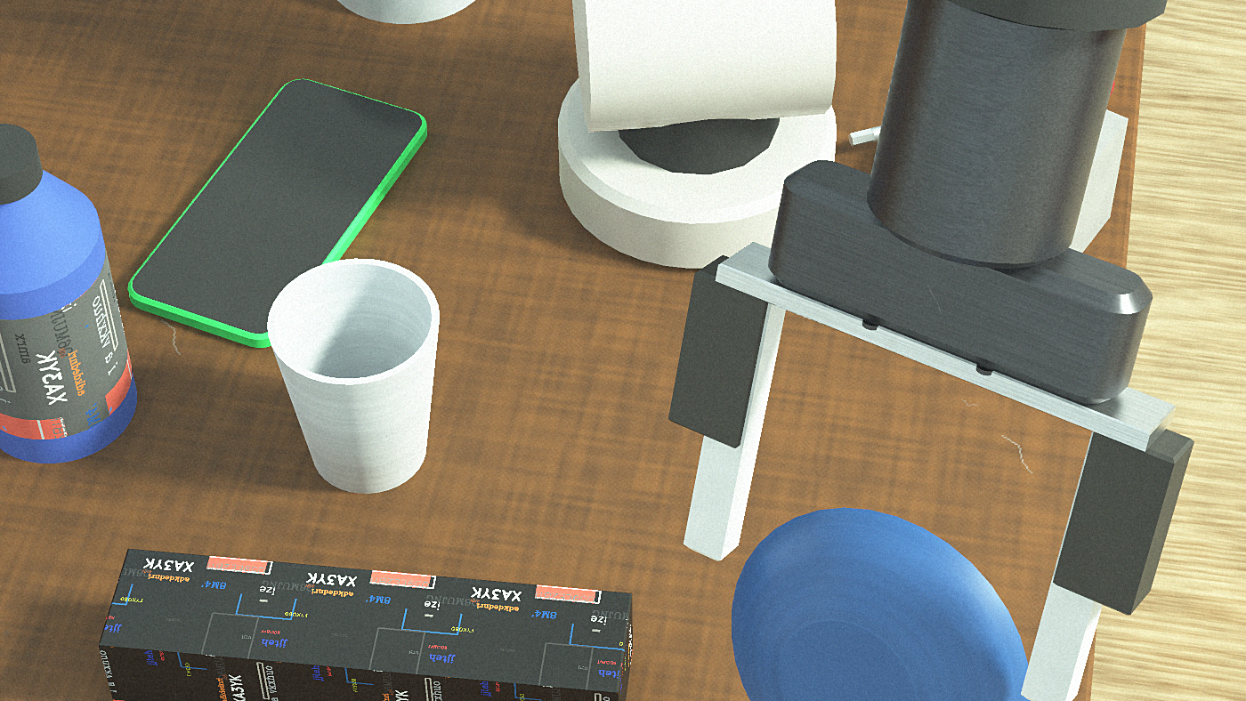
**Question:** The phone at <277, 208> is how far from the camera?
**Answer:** 44.4 inches

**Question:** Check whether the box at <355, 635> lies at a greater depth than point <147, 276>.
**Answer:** No

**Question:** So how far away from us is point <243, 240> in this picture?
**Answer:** 43.9 inches

